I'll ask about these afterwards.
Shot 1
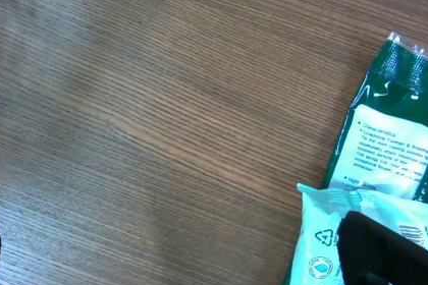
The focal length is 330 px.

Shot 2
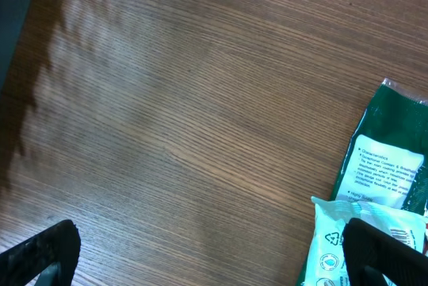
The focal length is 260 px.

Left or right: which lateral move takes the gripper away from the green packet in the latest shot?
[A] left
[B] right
A
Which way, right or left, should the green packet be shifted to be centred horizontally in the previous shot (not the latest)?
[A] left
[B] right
A
